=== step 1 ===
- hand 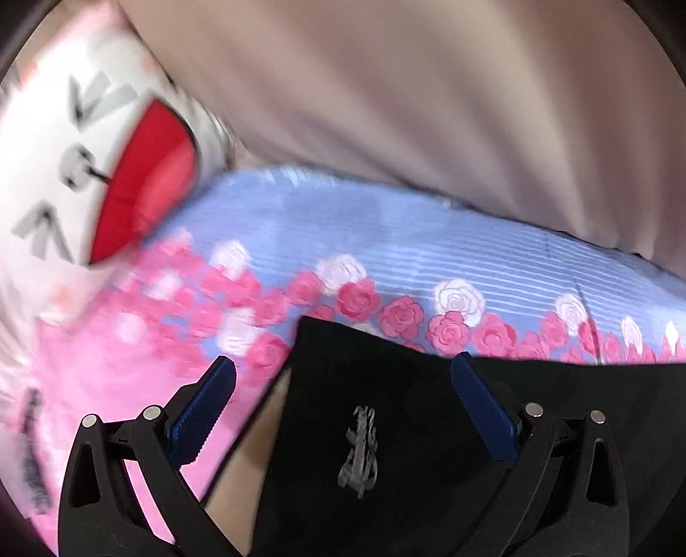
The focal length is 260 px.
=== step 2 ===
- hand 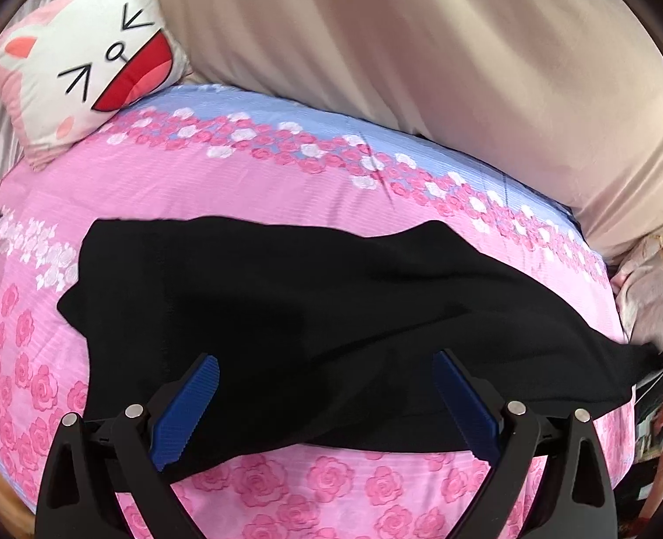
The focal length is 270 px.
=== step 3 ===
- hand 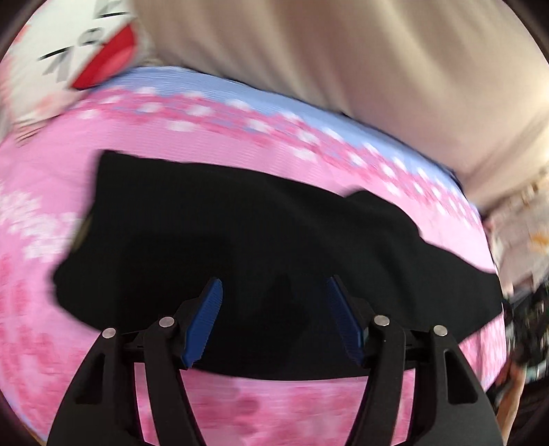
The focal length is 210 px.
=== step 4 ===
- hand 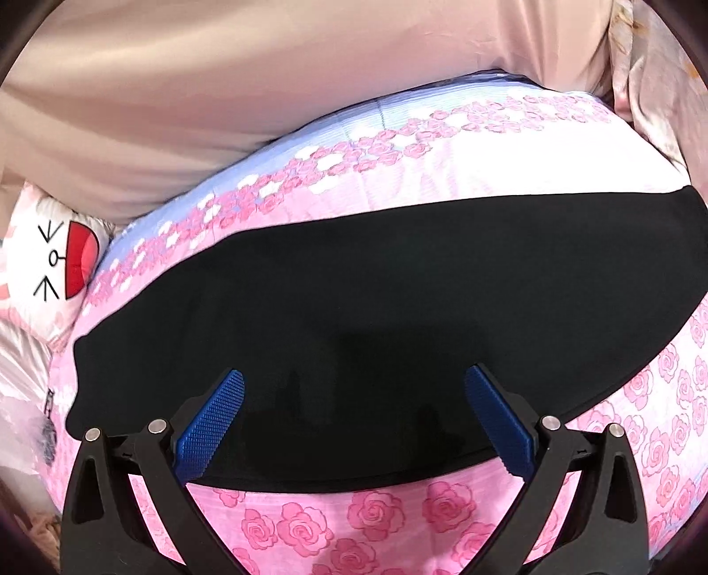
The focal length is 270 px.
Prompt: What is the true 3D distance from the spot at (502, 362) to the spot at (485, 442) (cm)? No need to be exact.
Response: ~5 cm

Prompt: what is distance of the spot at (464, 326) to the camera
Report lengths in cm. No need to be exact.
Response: ~16 cm

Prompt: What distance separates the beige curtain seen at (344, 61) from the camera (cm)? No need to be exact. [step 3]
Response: ~28 cm

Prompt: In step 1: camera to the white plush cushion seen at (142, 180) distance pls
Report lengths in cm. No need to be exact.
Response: ~19 cm

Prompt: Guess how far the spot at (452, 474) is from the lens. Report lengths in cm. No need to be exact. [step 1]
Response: ~10 cm

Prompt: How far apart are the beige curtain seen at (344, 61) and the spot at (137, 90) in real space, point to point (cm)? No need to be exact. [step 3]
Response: ~39 cm

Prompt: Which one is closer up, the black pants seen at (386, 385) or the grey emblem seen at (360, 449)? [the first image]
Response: The grey emblem

